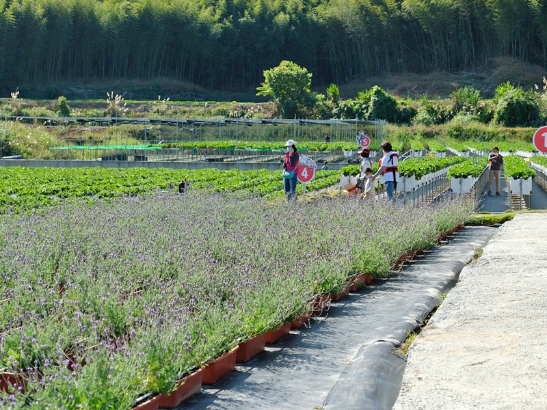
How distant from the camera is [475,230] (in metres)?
16.2

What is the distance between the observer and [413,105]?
242 ft

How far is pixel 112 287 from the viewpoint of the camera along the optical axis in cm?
627

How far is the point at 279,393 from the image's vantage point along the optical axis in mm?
5704

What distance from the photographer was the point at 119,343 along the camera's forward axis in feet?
17.5

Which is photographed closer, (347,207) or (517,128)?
(347,207)

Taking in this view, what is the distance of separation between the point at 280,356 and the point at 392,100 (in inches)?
2482

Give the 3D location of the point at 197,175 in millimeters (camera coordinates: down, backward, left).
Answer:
(-1026, -29205, 2606)

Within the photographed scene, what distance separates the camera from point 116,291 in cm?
651

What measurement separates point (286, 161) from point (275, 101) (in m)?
55.5

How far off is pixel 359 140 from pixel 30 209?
27.5m

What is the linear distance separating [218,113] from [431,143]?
80.3 feet

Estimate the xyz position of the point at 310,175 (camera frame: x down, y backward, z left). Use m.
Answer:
(-0.62, -17.66, -0.76)

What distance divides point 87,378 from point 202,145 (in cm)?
3994

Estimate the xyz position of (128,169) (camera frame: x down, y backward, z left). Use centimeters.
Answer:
(-137, -3300, 564)

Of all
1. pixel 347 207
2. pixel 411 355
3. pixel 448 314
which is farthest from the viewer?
pixel 347 207

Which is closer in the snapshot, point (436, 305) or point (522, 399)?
point (522, 399)

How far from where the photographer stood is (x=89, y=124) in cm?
5613

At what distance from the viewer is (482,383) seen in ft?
18.3

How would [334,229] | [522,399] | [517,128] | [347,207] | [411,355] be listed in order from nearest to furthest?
[522,399] → [411,355] → [334,229] → [347,207] → [517,128]

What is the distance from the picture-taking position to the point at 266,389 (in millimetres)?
5754

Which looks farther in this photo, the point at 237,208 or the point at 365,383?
the point at 237,208

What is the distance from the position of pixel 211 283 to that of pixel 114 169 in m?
27.4
